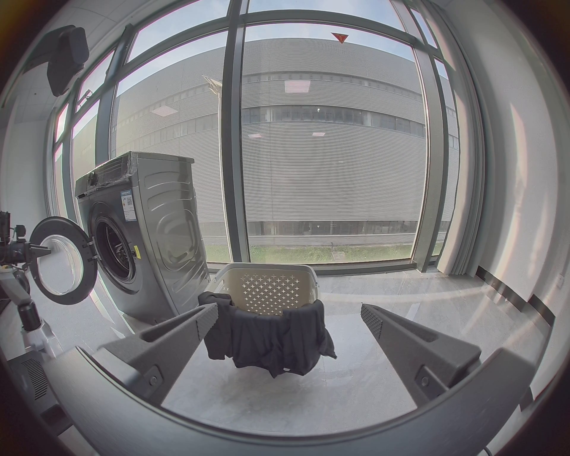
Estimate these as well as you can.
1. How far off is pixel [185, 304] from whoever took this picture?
It's about 62.3 centimeters away.
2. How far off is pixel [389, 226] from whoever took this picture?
It's about 107.1 centimeters away.
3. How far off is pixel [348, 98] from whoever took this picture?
It's about 79.3 centimeters away.
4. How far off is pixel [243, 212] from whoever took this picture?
It's about 103.8 centimeters away.
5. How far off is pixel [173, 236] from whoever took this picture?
It's about 58.8 centimeters away.
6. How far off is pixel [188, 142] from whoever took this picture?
It's about 91.0 centimeters away.
